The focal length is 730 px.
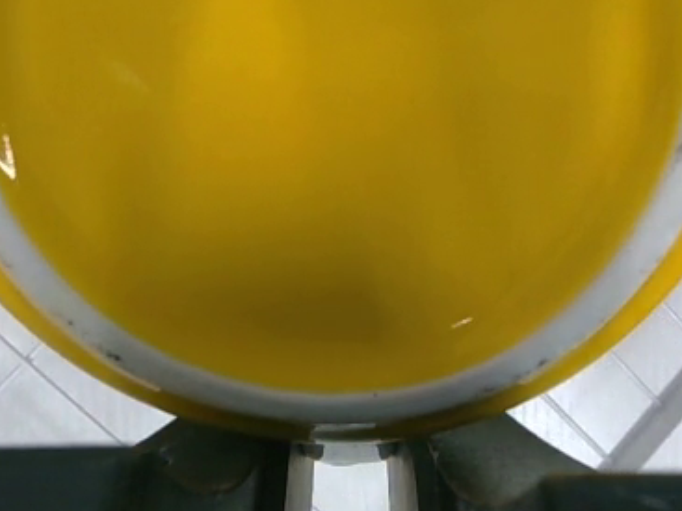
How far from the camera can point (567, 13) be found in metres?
0.065

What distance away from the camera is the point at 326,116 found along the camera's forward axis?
0.070 meters

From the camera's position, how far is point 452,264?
0.074 metres

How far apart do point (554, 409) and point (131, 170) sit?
25.4 cm

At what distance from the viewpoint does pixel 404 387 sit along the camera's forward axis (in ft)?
0.262

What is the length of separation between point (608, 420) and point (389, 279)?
255mm

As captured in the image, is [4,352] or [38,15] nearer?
[38,15]

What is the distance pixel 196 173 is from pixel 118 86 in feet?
0.038

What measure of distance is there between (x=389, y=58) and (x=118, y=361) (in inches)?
1.63

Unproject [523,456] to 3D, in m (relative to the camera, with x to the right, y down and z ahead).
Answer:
(0.019, 0.021, 0.076)

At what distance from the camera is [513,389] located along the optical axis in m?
0.080

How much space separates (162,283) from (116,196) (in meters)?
0.010

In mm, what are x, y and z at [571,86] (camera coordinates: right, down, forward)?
(22, -16, 67)

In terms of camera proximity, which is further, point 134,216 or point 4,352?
point 4,352

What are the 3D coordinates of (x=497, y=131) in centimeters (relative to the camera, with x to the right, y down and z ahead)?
(1.5, -1.2, 6.9)

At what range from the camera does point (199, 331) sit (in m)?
0.077

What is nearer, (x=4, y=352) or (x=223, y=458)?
(x=223, y=458)

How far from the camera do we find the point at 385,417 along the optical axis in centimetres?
8.2

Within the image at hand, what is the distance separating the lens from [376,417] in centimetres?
8.1

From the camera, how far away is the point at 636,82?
0.216 ft
